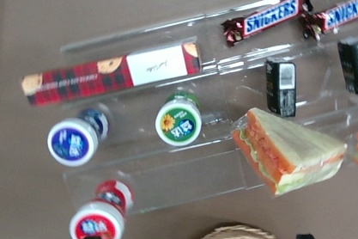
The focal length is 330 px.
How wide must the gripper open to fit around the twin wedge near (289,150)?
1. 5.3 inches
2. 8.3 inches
1
